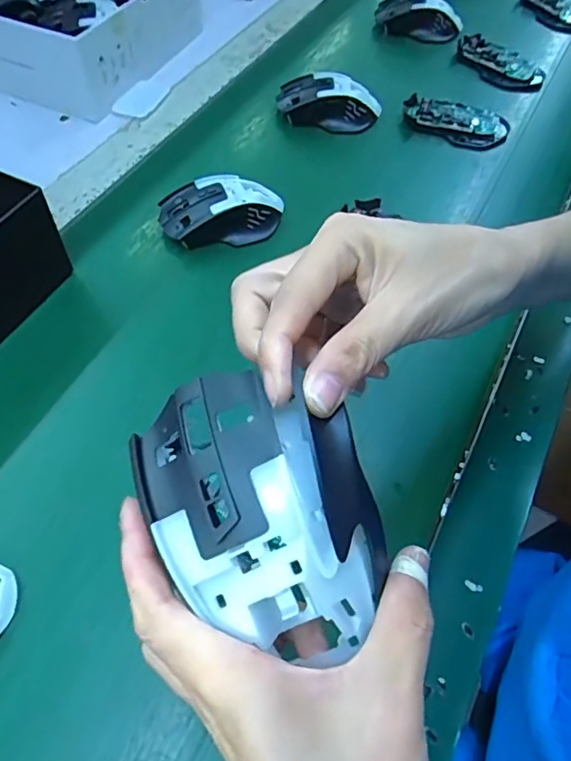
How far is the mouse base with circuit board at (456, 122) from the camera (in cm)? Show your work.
Edges: (403, 110), (507, 138)
Real size ≈ 11.6 cm
Apparent size = √((507 − 403)² + (138 − 110)²) = 108 px
Focal length ≈ 550 px
Distance = focal length × real size / apparent size = 550 × 11.6 / 108 = 59.1 cm
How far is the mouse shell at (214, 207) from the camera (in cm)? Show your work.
Edges: (158, 215), (284, 208)
Real size ≈ 11.5 cm
Apparent size = √((284 − 158)² + (215 − 208)²) = 126 px
Distance = focal length × real size / apparent size = 550 × 11.5 / 126 = 50.2 cm
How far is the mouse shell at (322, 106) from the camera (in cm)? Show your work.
Edges: (279, 92), (381, 111)
Real size ≈ 11.3 cm
Apparent size = √((381 − 279)² + (111 − 92)²) = 104 px
Distance = focal length × real size / apparent size = 550 × 11.3 / 104 = 59.8 cm
